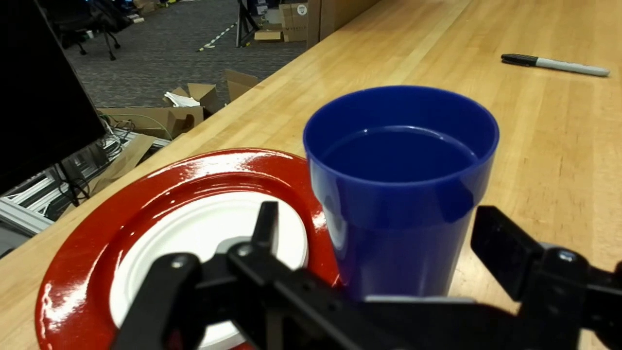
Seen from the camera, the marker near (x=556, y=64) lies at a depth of 20.5in.
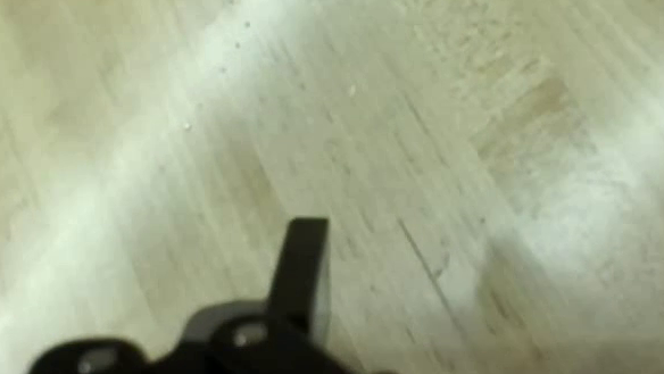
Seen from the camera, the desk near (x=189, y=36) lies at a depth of 10.0in.
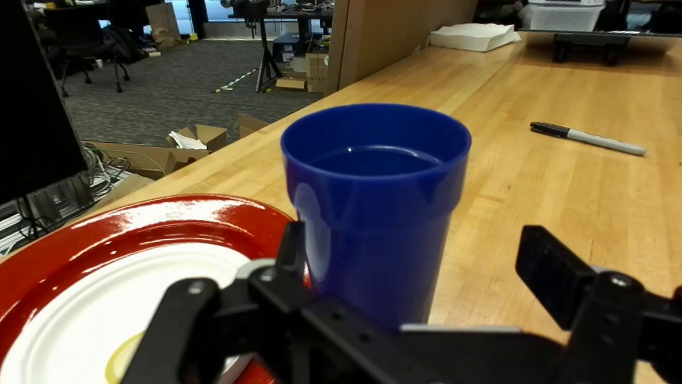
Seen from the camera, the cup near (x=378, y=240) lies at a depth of 6.5in.
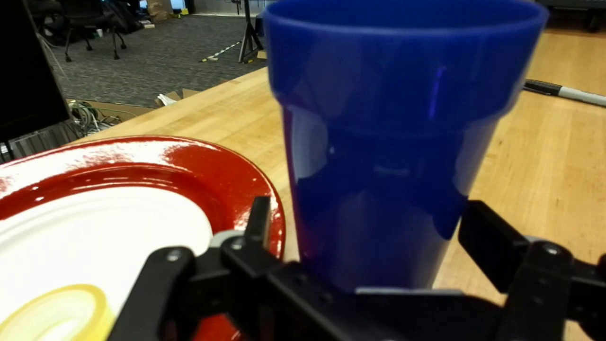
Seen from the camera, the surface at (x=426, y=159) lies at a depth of 4.0in.
